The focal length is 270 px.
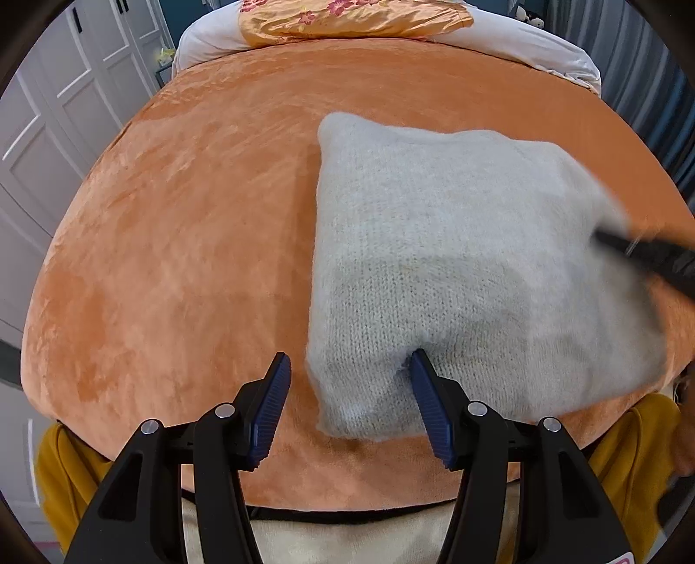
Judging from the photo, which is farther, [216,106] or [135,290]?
[216,106]

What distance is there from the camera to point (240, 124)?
32.1 cm

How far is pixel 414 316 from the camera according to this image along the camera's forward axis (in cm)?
11.7

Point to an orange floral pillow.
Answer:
[348, 17]

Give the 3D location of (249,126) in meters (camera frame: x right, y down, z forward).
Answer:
(-0.144, -0.240, 0.315)

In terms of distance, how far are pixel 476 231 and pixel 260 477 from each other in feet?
0.678

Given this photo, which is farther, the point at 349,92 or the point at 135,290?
the point at 349,92

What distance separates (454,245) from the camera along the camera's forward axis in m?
0.126

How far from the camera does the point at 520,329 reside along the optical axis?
0.119 m

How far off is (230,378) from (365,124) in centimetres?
22.4

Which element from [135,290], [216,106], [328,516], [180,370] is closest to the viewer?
[328,516]

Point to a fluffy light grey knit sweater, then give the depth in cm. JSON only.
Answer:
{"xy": [456, 260], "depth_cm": 12.2}

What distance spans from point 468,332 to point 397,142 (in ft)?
0.445

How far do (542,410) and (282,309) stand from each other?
188 mm

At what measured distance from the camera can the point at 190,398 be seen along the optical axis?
0.548ft

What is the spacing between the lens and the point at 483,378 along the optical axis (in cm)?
11.7

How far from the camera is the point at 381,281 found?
123 millimetres

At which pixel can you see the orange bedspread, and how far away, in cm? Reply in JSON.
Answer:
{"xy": [173, 242], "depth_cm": 22.6}

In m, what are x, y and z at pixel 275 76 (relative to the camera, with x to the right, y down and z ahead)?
(-0.155, -0.454, 0.413)

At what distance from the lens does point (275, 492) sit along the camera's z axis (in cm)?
14.1
